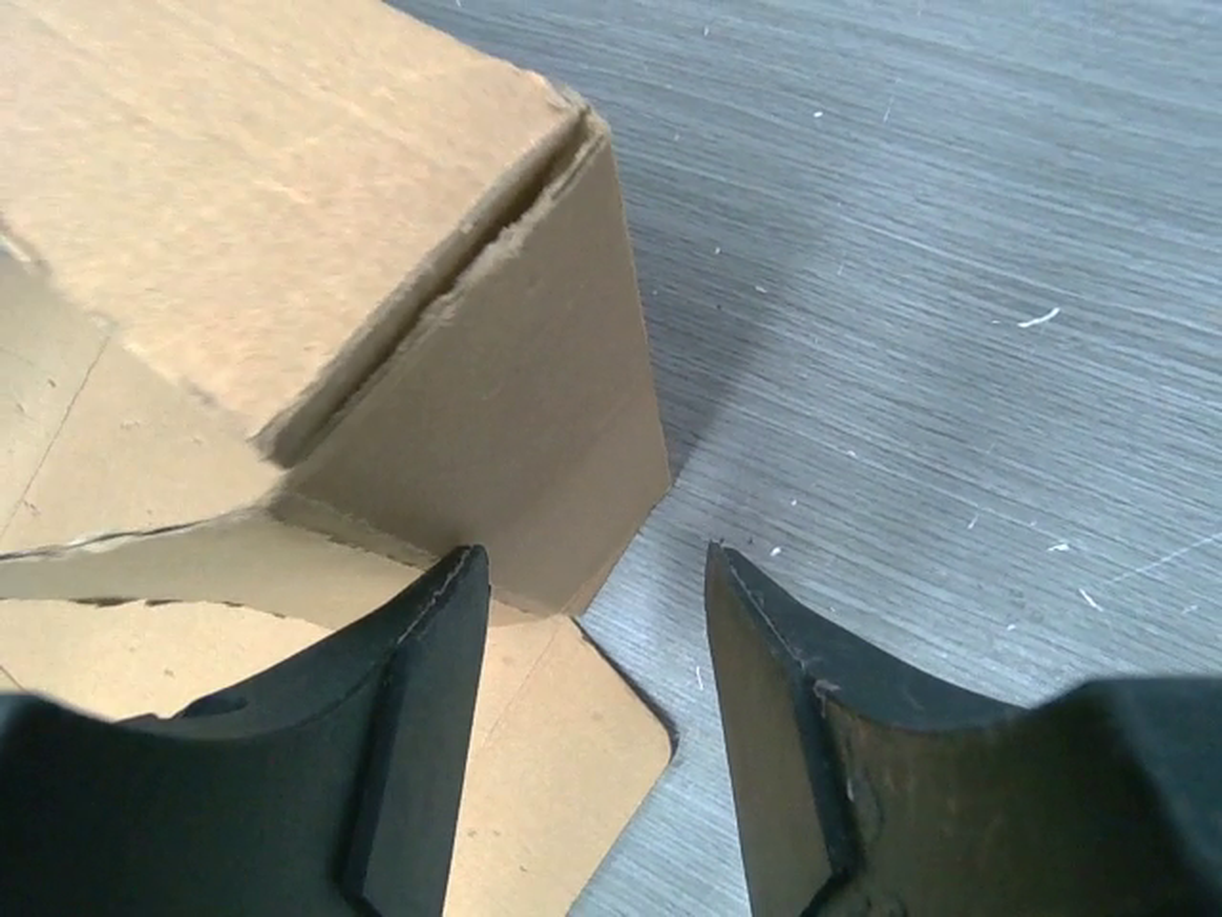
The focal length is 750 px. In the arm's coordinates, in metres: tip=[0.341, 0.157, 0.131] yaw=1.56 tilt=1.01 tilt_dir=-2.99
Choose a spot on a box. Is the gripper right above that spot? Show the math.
Box: pixel (325, 344)
Spot straight below the gripper: (679, 556)
Gap right in the image ≈ -0.013 m
Gap up in the image ≈ 0.025 m
Image right, in the arm's axes = (cos(yaw), sin(yaw)) = (cos(1.56), sin(1.56)) = (0.011, 1.000)
Image up, in the arm's axes = (-sin(yaw), cos(yaw)) = (-1.000, 0.011)
Move = gap right × image right + gap up × image up = -0.013 × (0.011, 1.000) + 0.025 × (-1.000, 0.011) = (-0.025, -0.013) m
Target = tip + move = (0.341, 0.157) + (-0.025, -0.013) = (0.316, 0.144) m
Distance to move = √((-0.025)² + (-0.013)²) = 0.028 m
Lined up (within 0.02 m)? 0.028 ≥ 0.02, so no
